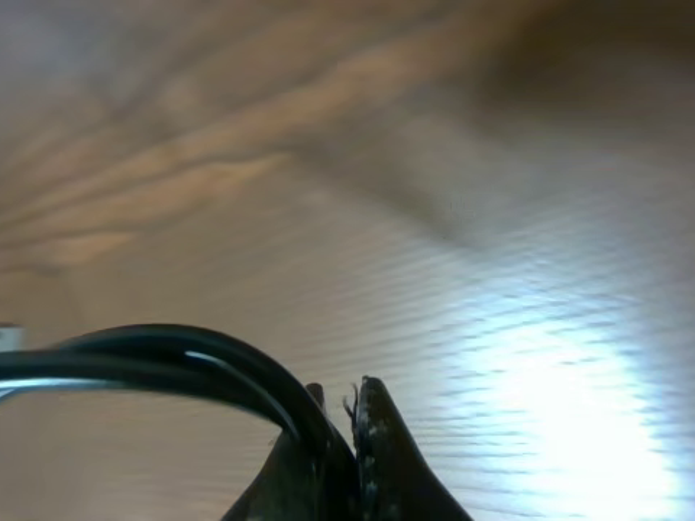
> Need to know how much deeper the spot at pixel column 116, row 198 is than the spot at pixel column 365, row 206. Answer in a sentence.
Seen from the camera, the spot at pixel column 116, row 198 lies further off than the spot at pixel column 365, row 206 by about 5.7 cm.
> Straight-line distance, the spot at pixel column 365, row 206 to the spot at pixel column 116, row 198? Answer in a sentence.
The direct distance between the spot at pixel column 365, row 206 and the spot at pixel column 116, row 198 works out to 13.7 cm.
> Nearer to camera: the spot at pixel column 548, row 252, or the spot at pixel column 135, row 181? Answer in a sentence.
Between the spot at pixel column 548, row 252 and the spot at pixel column 135, row 181, the lens is nearest to the spot at pixel column 548, row 252.
> From this vantage point, how far off is the spot at pixel column 155, row 216? Answer in a sentence.
The camera depth at the spot at pixel column 155, row 216 is 22.6 cm.
> Find the depth of the spot at pixel column 220, row 115. Answer in a sentence.
The spot at pixel column 220, row 115 sits 19.2 cm from the camera.
> If I'm looking through this camera, how far away is the spot at pixel column 199, row 28? Answer in a sentence.
The z-distance from the camera to the spot at pixel column 199, row 28 is 18.4 cm.
> Between the spot at pixel column 135, row 181 and the spot at pixel column 220, row 115, how far is it? Answer in a sentence.
The estimated distance from the spot at pixel column 135, row 181 to the spot at pixel column 220, row 115 is 6.4 cm.
